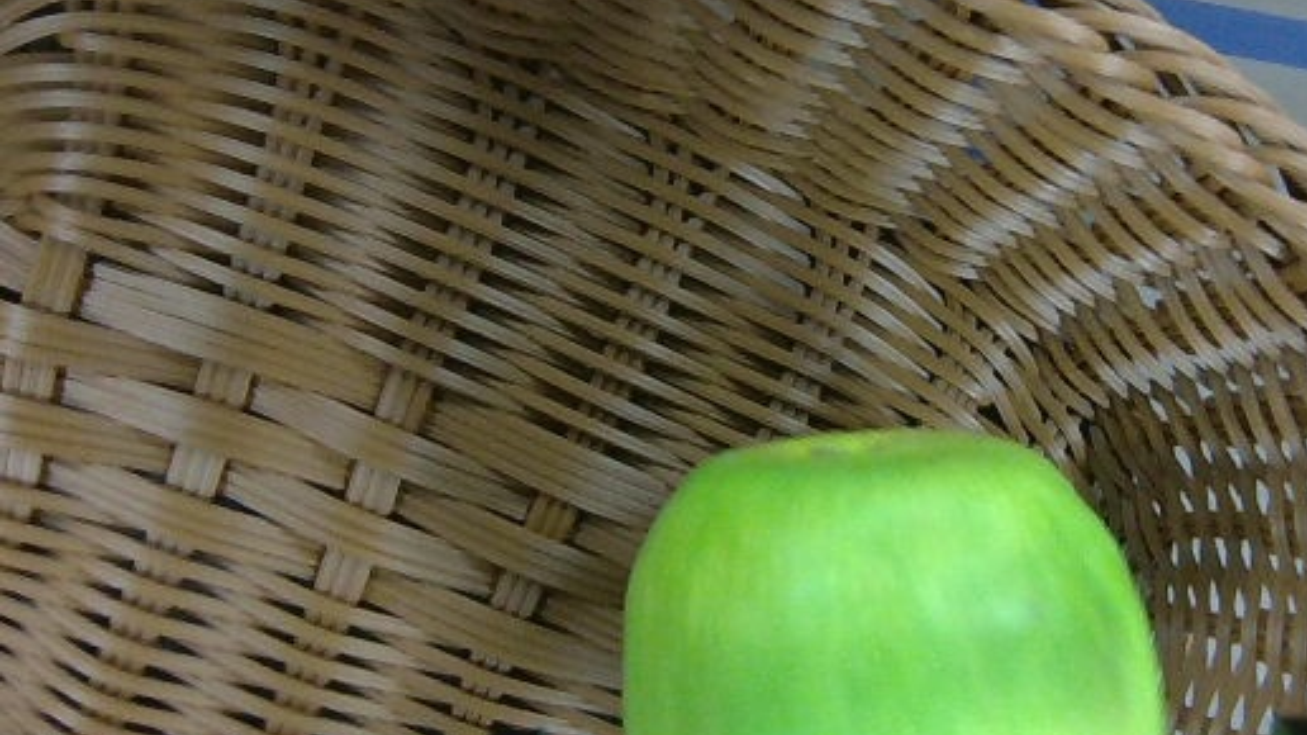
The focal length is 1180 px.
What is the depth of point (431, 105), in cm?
20.9
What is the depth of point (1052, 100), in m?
0.183
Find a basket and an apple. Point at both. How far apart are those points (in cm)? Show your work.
Basket: at (515, 122), depth ≈ 21.4 cm
Apple: at (897, 731), depth ≈ 15.7 cm
Offset in the image plane ≈ 11.2 cm
Depth offset = 21.4 - 15.7 = 5.7 cm
Distance = √(offset in the image plane² + depth offset²) = √(11.2² + 5.7²) = 12.6 cm
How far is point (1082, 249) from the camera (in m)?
0.206
